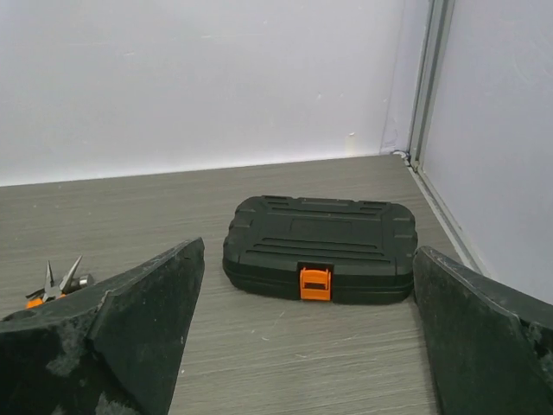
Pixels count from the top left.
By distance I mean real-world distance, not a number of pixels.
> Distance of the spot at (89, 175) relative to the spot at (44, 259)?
23.9 centimetres
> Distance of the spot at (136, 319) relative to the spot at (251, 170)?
63.1 centimetres
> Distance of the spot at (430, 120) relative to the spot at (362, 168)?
15.6 centimetres
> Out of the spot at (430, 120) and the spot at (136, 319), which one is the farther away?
The spot at (430, 120)
